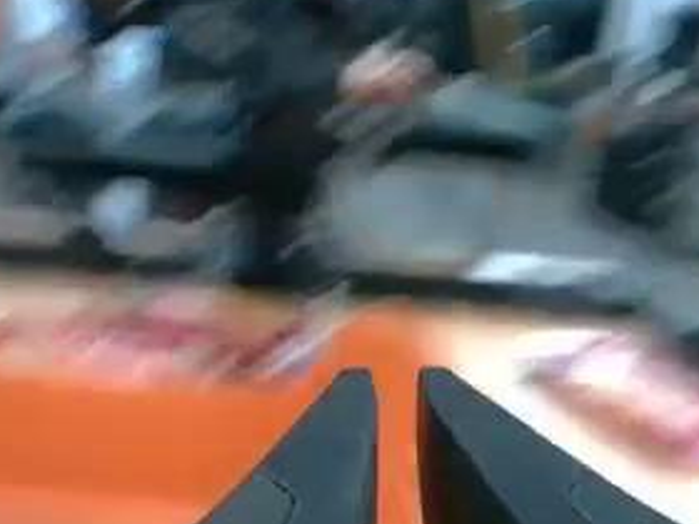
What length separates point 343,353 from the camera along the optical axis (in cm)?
37.5

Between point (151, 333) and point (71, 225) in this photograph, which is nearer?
point (151, 333)

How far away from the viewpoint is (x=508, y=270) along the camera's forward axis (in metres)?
0.869

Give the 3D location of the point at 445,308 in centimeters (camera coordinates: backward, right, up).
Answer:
(-76.9, 9.0, -4.4)

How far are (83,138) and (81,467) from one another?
71.3 cm

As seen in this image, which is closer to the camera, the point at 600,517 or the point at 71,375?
the point at 600,517

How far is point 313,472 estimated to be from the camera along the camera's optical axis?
0.074 m

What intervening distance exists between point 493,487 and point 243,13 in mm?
535

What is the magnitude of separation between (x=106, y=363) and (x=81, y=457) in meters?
0.185

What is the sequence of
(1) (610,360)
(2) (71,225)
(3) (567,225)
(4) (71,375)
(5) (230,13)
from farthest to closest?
1. (3) (567,225)
2. (2) (71,225)
3. (1) (610,360)
4. (5) (230,13)
5. (4) (71,375)

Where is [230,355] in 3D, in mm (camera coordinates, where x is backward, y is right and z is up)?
(-604, -90, -70)

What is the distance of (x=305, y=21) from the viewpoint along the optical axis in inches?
22.50

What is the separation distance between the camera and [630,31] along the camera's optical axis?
12.656ft

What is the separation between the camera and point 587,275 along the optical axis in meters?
0.886

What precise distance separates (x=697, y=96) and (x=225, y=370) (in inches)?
152.73

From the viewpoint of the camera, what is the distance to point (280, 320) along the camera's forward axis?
685 millimetres

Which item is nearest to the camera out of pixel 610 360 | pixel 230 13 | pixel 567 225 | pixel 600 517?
pixel 600 517

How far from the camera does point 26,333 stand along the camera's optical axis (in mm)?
589

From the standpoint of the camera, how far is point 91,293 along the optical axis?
2.261 feet

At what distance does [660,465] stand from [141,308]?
0.411 m

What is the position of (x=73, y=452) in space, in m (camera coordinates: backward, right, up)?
(-0.381, -0.132, -0.091)

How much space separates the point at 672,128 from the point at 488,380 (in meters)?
3.744

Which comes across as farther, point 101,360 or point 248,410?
point 101,360
